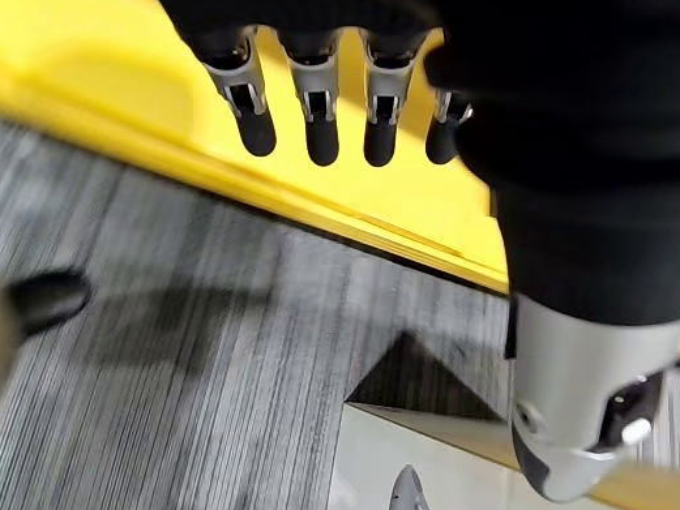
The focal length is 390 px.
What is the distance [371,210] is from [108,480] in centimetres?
45.3

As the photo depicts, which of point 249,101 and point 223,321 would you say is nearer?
point 249,101

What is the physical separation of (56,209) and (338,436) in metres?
0.50

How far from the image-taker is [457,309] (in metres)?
0.76

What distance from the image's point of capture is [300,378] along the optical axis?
61.1cm

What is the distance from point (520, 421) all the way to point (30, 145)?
65.4 centimetres

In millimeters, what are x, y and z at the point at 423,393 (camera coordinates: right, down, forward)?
(149, 245, 688)

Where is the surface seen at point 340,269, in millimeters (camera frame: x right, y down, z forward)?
(2, 24, 673)

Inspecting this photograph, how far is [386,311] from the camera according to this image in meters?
0.69

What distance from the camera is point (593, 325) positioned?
0.179ft

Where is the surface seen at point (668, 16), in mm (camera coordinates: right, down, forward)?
(35, -25, 39)

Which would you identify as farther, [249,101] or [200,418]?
[200,418]

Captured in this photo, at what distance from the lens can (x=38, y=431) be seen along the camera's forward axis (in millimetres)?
480

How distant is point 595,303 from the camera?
5.3cm

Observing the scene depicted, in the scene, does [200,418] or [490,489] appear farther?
[200,418]

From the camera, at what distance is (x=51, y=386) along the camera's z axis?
1.617 feet

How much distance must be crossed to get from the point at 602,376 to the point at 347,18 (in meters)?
0.07

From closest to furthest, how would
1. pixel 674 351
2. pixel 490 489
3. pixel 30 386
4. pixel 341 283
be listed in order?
pixel 674 351 < pixel 490 489 < pixel 30 386 < pixel 341 283

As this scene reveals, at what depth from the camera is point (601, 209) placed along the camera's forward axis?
51 mm

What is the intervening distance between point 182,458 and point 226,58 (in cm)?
55.5

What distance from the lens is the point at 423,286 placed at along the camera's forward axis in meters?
0.73

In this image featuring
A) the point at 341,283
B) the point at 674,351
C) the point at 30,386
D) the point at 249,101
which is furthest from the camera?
the point at 341,283
